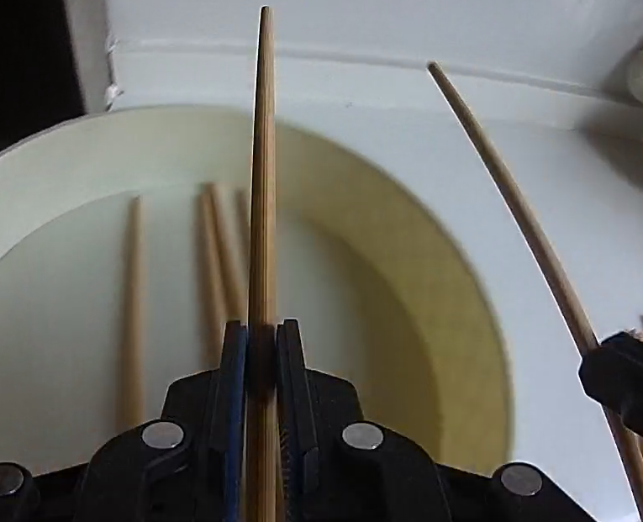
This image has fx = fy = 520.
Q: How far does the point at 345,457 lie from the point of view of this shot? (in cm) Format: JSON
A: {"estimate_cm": 7.8}
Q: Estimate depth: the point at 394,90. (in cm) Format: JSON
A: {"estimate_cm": 40.2}
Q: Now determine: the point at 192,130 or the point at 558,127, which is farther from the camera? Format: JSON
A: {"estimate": "point at 558,127"}
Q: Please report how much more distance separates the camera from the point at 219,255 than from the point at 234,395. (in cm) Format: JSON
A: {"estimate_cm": 18.2}
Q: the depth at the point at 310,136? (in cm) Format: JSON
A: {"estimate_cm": 26.5}
